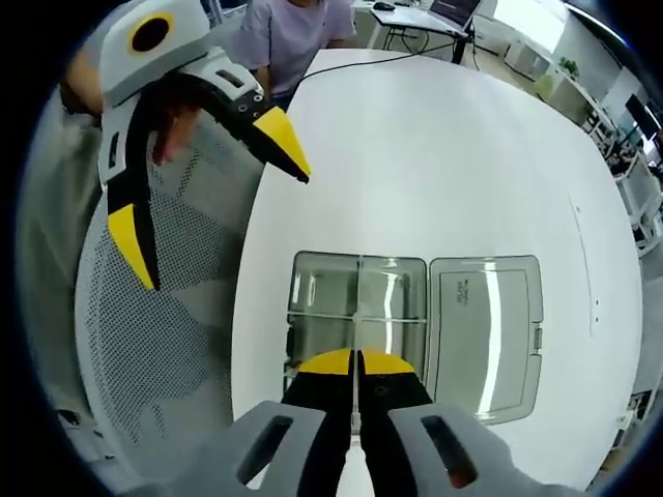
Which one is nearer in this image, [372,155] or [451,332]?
[451,332]

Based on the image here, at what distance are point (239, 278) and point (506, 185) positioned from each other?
15.78 inches

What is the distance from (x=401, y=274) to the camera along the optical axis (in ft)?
0.746

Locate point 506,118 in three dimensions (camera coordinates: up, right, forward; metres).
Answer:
(0.308, 0.364, 0.333)

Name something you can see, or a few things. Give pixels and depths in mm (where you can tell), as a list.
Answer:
- thin clear divider (362, 341)
- open lid (485, 331): 163 mm

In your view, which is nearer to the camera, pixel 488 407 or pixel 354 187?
pixel 488 407

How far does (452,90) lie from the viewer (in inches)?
13.91

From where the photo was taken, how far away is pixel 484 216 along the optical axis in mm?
251

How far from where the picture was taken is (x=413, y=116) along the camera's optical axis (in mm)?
311

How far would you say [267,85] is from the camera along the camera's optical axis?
2.094 feet

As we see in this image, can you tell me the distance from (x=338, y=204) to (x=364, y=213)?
33mm

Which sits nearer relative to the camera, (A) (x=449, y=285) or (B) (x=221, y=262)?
(A) (x=449, y=285)

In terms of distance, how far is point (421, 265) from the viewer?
0.611 ft

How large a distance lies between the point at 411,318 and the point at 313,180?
0.664 feet

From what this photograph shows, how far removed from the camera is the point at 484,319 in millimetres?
167

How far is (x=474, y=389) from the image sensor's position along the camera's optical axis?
0.483 ft

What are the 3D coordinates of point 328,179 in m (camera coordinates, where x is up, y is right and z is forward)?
(0.093, -0.025, 0.269)

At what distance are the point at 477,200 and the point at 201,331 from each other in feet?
1.305
